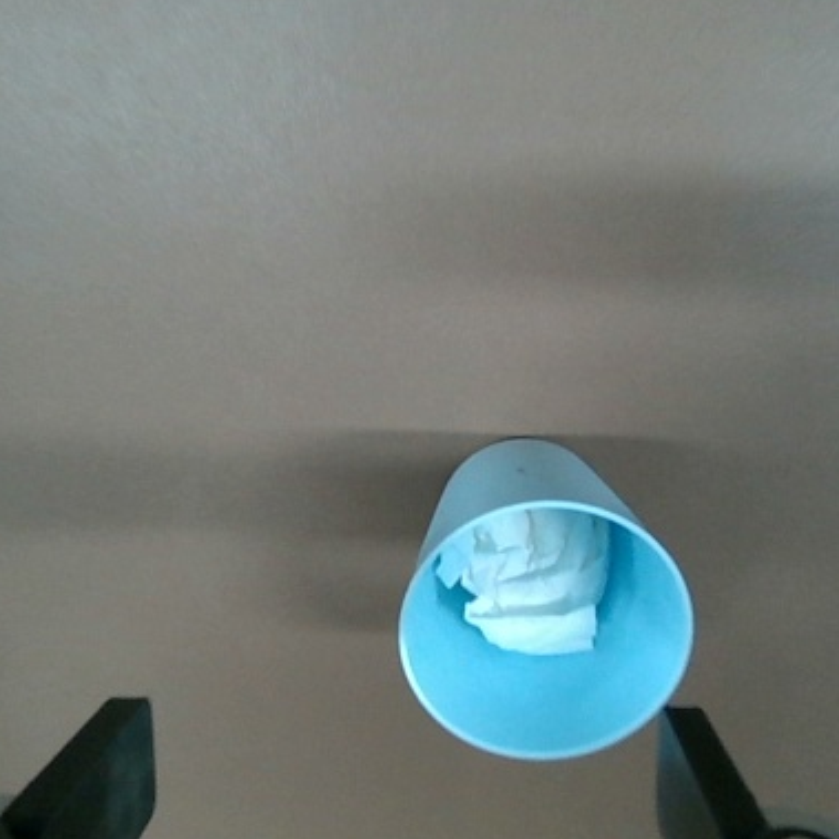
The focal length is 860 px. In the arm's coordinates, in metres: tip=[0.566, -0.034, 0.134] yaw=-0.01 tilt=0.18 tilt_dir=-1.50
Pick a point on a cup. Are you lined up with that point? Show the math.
Cup: pixel (539, 707)
Spot straight below the gripper: (424, 499)
Error right in the picture ≈ 0.034 m
Error up in the picture ≈ -0.045 m
Picture right, in the arm's axes = (cos(yaw), sin(yaw)) = (cos(-0.01), sin(-0.01)) = (1.000, -0.010)
Picture up, in the arm's axes = (-sin(yaw), cos(yaw)) = (0.010, 1.000)
Move = error right · picture right + error up · picture up = 0.034 · (1.000, -0.010) + (-0.045) · (0.010, 1.000) = (0.034, -0.045) m
New position = tip + move = (0.566, -0.034) + (0.034, -0.045) = (0.600, -0.079) m
Distance to move = √(0.034² + (-0.045)²) = 0.056 m
Lined up (within 0.02 m)? 0.056 ≥ 0.02, so no
